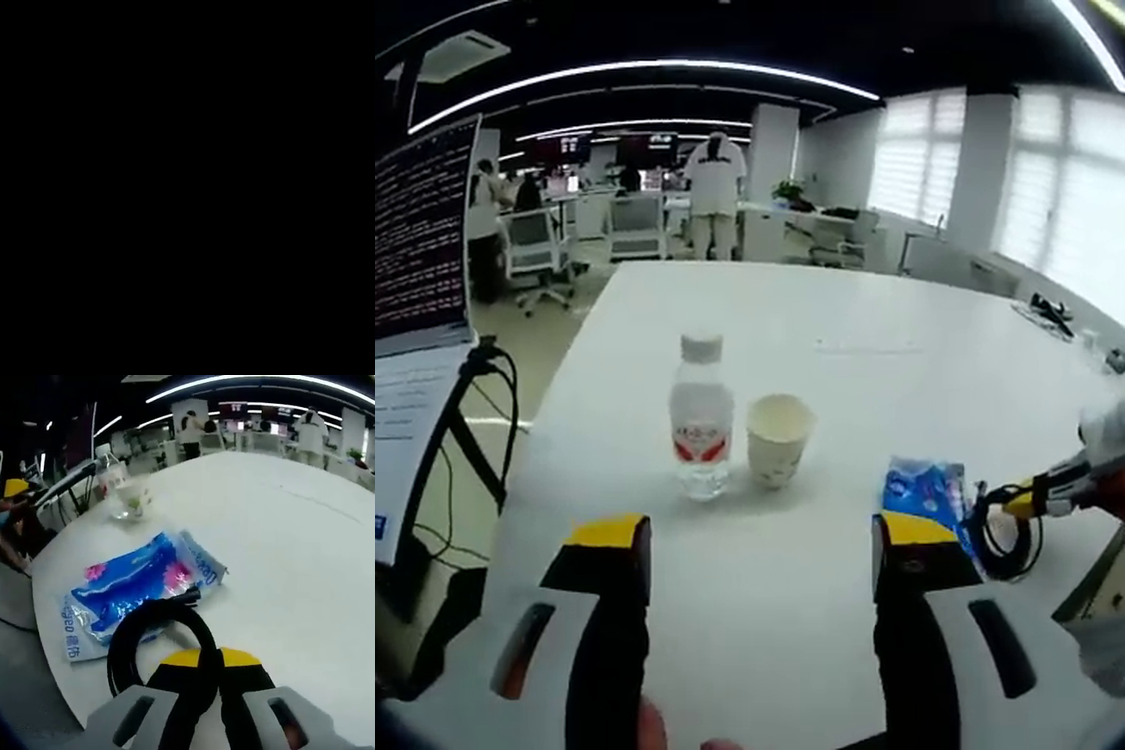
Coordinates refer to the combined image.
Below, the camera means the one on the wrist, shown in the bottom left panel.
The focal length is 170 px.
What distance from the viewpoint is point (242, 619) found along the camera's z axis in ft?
0.483

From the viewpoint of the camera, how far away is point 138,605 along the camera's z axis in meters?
0.160

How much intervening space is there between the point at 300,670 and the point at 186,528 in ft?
0.823

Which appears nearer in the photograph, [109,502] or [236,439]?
[109,502]

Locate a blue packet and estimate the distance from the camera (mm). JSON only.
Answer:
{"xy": [133, 582], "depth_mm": 164}

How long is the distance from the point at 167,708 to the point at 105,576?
17.3 cm

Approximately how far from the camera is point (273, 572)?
0.178 metres

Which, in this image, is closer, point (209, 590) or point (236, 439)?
point (209, 590)

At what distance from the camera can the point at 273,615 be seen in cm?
14.2

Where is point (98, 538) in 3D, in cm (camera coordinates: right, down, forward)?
(-18.9, -5.1, 31.3)

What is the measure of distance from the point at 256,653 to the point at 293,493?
0.393 metres

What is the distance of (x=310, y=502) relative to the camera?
291 millimetres

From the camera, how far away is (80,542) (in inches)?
12.88

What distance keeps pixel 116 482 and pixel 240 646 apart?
35.7cm

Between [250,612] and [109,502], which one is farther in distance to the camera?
[109,502]

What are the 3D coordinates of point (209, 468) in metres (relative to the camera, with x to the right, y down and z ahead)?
(0.074, -0.353, 0.549)

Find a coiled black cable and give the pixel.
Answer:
(154,623)

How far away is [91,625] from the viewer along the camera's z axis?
0.139 m

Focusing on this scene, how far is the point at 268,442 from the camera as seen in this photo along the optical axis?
1.703 m
